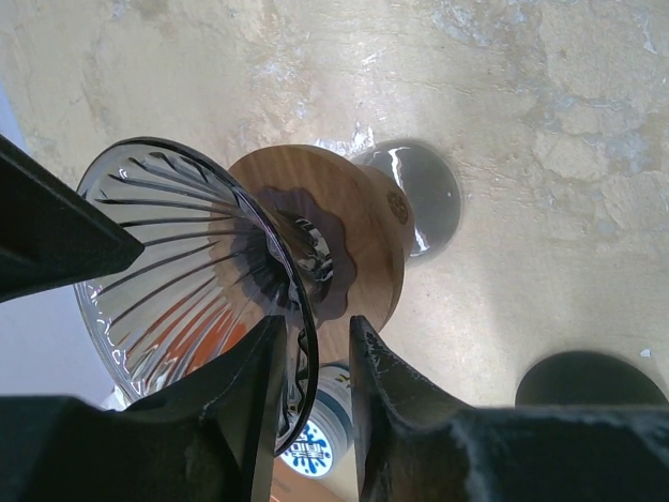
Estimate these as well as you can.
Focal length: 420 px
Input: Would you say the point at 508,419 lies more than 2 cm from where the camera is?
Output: yep
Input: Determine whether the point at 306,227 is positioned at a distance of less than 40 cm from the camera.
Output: yep
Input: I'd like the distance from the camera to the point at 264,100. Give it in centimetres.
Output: 33.8 cm
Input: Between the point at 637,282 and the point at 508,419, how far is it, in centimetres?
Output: 27.0 cm
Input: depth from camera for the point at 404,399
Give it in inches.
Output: 2.9 in
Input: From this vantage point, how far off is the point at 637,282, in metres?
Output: 0.244 m
